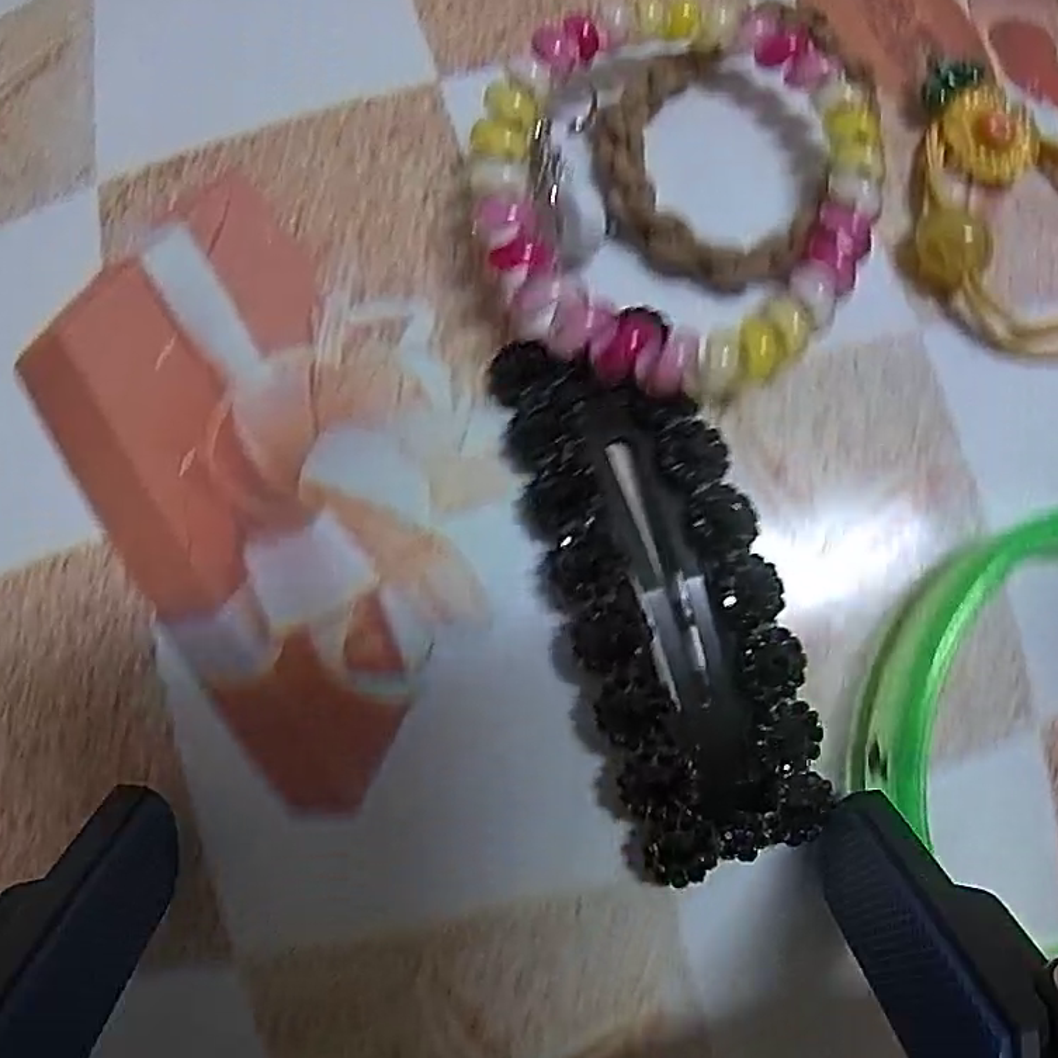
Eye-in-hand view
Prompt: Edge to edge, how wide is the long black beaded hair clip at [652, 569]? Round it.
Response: 0.03 metres.

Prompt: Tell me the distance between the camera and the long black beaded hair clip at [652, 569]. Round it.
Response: 0.11 metres.

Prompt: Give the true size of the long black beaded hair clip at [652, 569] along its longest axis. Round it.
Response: 0.07 metres.

